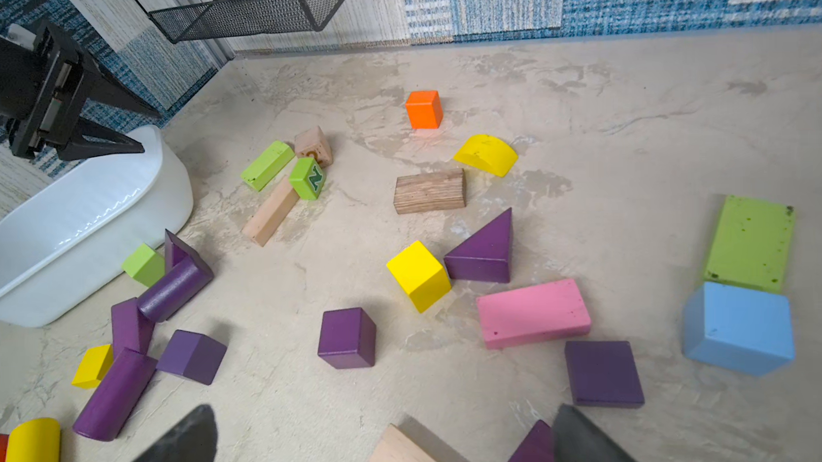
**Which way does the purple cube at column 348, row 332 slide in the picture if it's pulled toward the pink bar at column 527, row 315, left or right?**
right

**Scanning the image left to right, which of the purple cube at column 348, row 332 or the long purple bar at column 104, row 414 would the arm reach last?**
the purple cube

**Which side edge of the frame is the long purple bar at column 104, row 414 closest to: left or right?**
left

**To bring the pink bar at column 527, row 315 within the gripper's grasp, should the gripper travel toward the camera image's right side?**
yes

